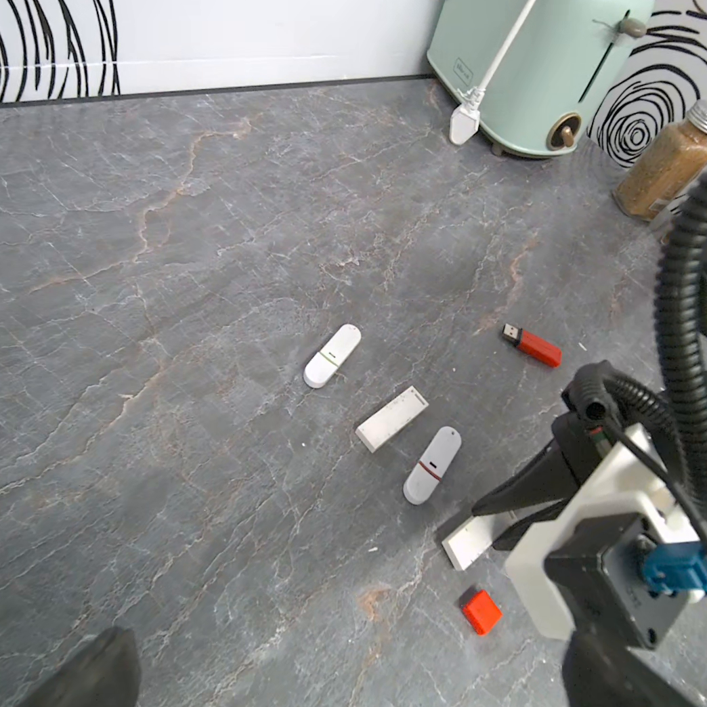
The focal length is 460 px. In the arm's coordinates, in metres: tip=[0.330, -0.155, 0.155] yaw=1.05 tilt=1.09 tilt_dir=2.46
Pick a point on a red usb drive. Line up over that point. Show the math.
Red usb drive: pixel (533, 345)
Where the gripper would land: (259, 687)
Gap right in the image ≈ 0.202 m
Gap up in the image ≈ 0.228 m
Image right, in the arm's axes = (cos(yaw), sin(yaw)) = (cos(1.05), sin(1.05)) = (0.498, 0.867)
Image up, in the arm's axes = (-sin(yaw), cos(yaw)) = (-0.867, 0.498)
Move = gap right * image right + gap up * image up = 0.202 * (0.498, 0.867) + 0.228 * (-0.867, 0.498) = (-0.097, 0.289) m
Target = tip + move = (0.330, -0.155) + (-0.097, 0.289) = (0.233, 0.134) m
Distance to move = sqrt((-0.097)^2 + 0.289^2) = 0.305 m
Already lined up (within 0.02 m)? 0.305 >= 0.02, so no
